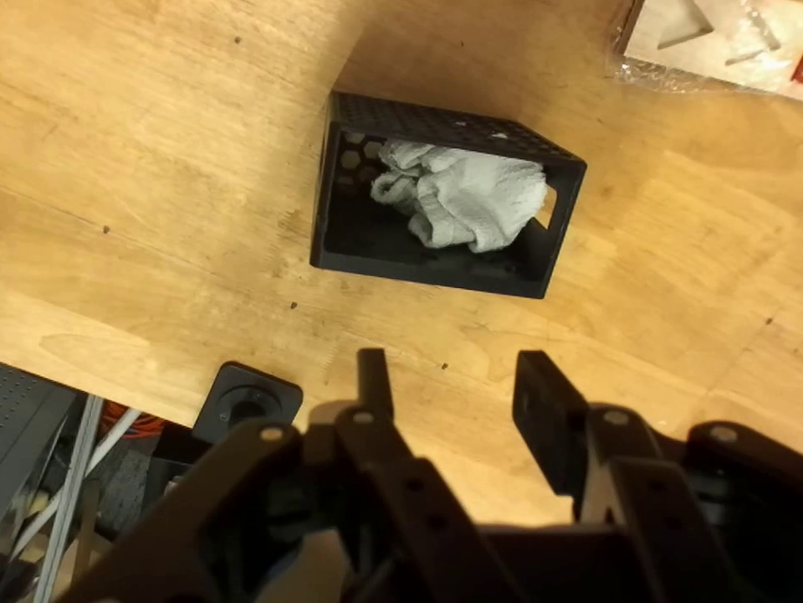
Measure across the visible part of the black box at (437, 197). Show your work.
Actual size ≈ 13.6 cm
Opposite edges: (319, 178), (569, 220)
Size in pixels = √((569 - 319)² + (220 - 178)²) = 254 px
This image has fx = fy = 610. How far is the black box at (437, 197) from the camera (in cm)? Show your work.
Depth = focal length · actual size / size in pixels = 610 · 13.6 / 254 = 32.7 cm
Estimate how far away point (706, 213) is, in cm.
46.8
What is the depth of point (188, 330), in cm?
50.2
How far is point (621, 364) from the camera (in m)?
0.527
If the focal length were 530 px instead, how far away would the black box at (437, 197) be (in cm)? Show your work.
Depth = focal length · actual size / size in pixels = 530 · 13.6 / 254 = 28.4 cm
